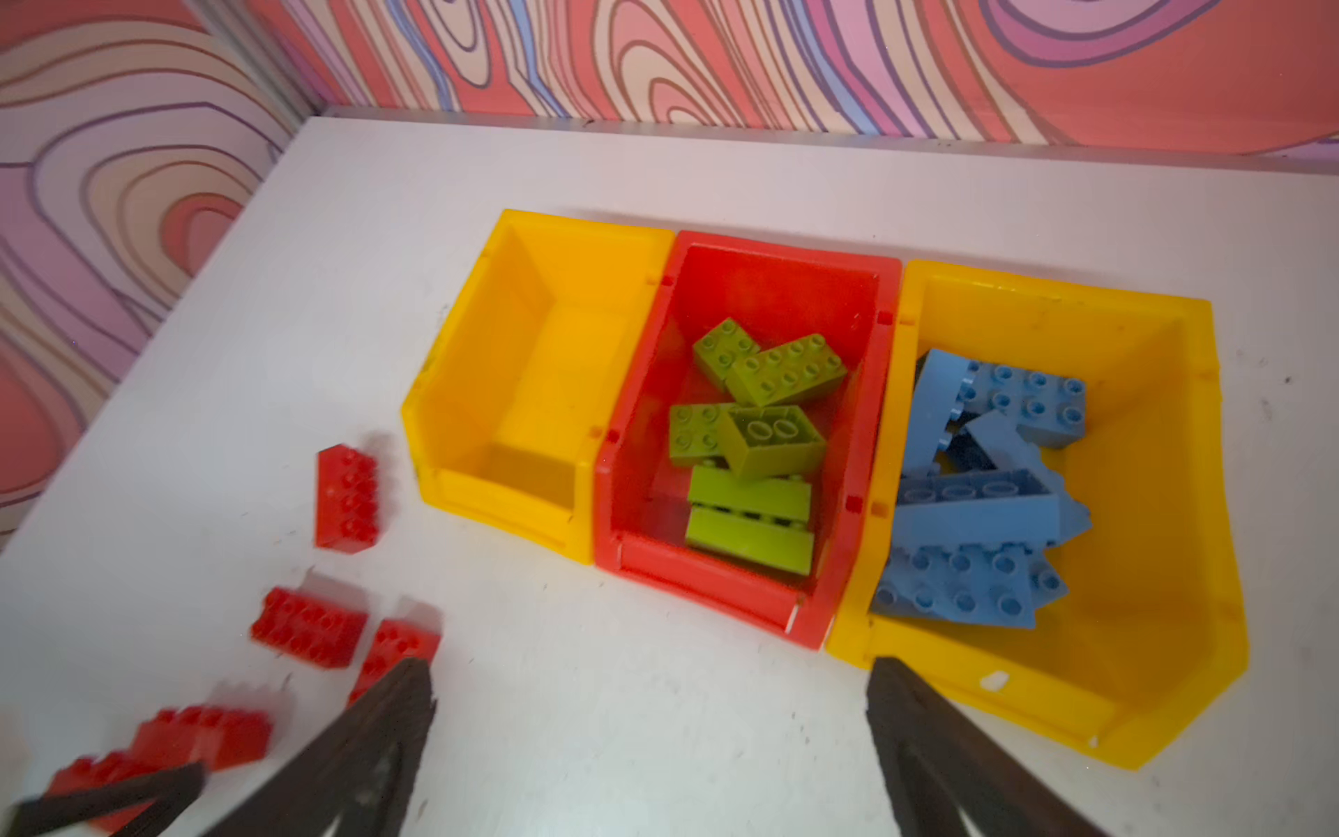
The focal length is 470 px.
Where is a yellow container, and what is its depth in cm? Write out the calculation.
Position in the image: (1132, 652)
Endpoints: (1021, 724), (1113, 291)
Span in the image = sqrt((1113 - 1021)**2 + (724 - 291)**2) = 443 px
True span ~ 18.1 cm
Distance = focal length * true span / span in the image = 470 * 18.1 / 443 = 19.2 cm
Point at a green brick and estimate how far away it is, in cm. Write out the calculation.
Position in the image: (792, 373)
Endpoints: (732, 395), (839, 357)
Span in the image = sqrt((839 - 732)**2 + (395 - 357)**2) = 114 px
True span ~ 6.8 cm
Distance = focal length * true span / span in the image = 470 * 6.8 / 114 = 28.0 cm
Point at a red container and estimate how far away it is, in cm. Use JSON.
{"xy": [788, 291], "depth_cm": 27.1}
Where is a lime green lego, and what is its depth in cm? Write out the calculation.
Position in the image: (727, 344)
Endpoints: (704, 373), (745, 332)
Span in the image = sqrt((745 - 704)**2 + (373 - 332)**2) = 58 px
True span ~ 3.6 cm
Distance = focal length * true span / span in the image = 470 * 3.6 / 58 = 29.2 cm
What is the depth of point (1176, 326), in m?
0.20
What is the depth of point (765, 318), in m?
0.30
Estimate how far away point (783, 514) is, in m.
0.24
